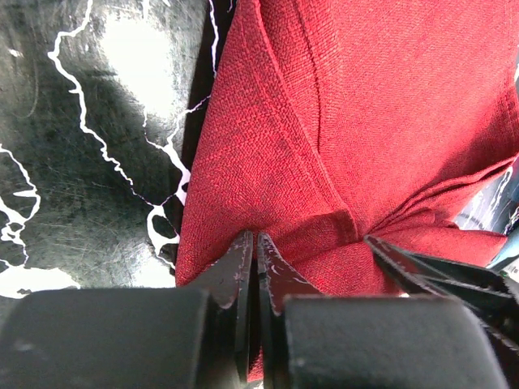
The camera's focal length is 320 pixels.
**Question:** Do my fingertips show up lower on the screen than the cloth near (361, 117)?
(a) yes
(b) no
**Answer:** a

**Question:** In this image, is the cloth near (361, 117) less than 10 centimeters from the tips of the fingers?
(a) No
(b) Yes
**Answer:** b

